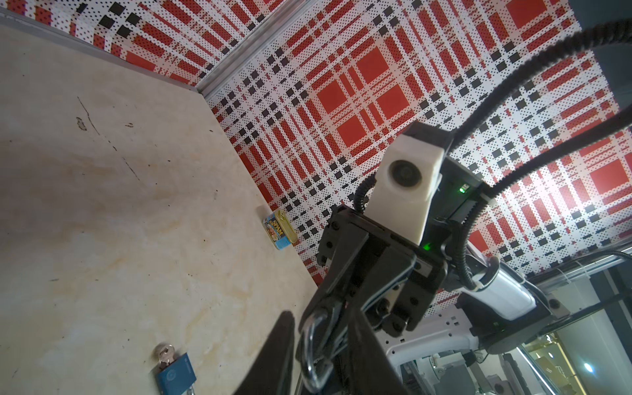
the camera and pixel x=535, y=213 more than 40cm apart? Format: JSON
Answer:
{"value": true}
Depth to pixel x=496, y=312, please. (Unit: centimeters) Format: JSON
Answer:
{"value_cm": 36.7}
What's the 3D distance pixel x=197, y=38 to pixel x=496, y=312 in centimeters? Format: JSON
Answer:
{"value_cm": 84.9}
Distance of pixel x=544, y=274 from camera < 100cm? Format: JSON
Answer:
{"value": true}
